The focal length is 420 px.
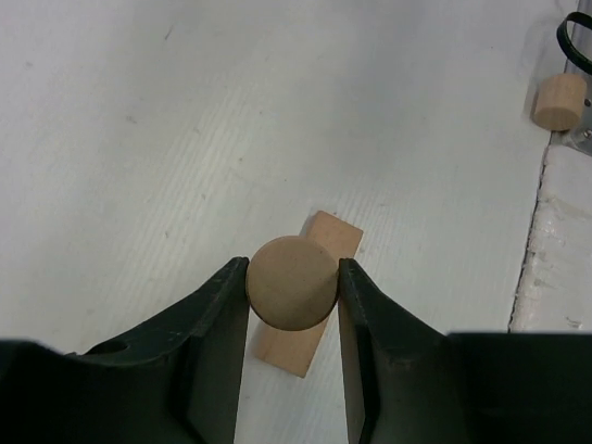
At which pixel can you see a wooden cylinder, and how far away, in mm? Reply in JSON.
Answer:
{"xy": [293, 284], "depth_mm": 142}

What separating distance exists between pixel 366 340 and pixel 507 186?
0.261 meters

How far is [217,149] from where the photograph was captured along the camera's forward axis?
0.262 m

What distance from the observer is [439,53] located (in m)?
0.310

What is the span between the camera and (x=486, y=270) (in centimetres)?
27.7

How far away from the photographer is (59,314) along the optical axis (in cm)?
22.6

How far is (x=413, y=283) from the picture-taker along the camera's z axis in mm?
266

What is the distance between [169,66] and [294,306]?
195 mm

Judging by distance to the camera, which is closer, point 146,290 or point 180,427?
point 180,427

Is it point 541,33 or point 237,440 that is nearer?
point 237,440

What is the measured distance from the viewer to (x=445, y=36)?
1.032ft

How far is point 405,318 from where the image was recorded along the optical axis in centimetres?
9.1

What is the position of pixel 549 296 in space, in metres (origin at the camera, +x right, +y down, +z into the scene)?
(0.170, 0.050, 0.275)

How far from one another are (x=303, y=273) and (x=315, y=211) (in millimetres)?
125

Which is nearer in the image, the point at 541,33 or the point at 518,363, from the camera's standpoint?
the point at 518,363

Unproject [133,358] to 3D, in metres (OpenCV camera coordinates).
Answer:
(-0.025, 0.021, 0.066)

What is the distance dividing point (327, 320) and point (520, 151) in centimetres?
19.2

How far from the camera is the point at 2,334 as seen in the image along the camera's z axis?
0.719 feet
